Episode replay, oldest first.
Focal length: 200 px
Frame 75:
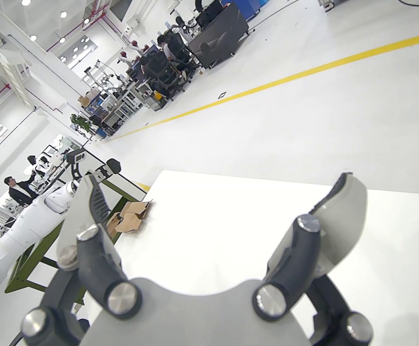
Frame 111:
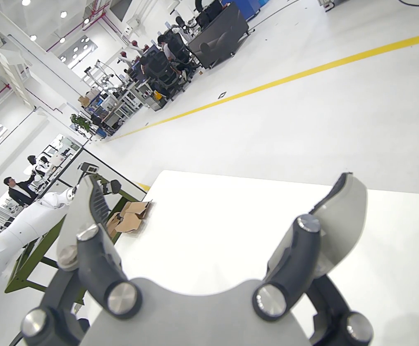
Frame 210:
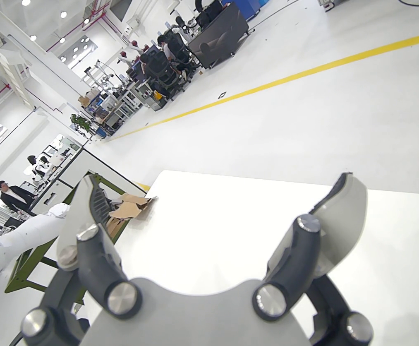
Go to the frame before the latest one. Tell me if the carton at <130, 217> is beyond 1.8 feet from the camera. yep
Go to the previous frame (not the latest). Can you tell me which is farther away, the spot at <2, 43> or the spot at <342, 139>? spot at <2, 43>
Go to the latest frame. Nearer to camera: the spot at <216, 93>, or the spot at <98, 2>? spot at <216, 93>
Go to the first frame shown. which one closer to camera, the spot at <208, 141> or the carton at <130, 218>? carton at <130, 218>
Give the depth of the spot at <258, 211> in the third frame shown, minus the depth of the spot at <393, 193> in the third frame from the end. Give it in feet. 0.5
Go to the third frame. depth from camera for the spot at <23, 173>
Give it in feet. 17.9
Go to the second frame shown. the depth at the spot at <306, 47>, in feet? 6.6
